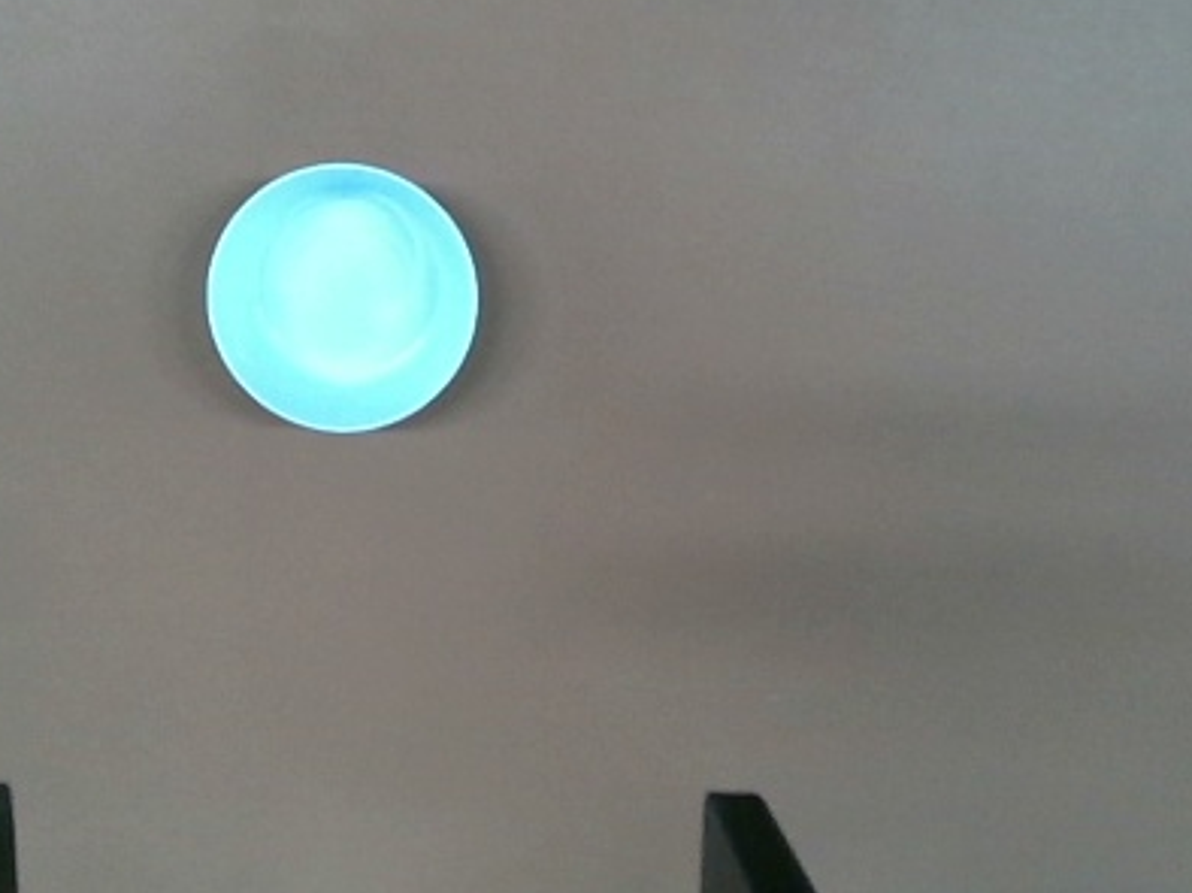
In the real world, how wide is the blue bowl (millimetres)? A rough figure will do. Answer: Somewhere near 119 millimetres.
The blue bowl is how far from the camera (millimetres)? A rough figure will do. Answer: Close to 555 millimetres.
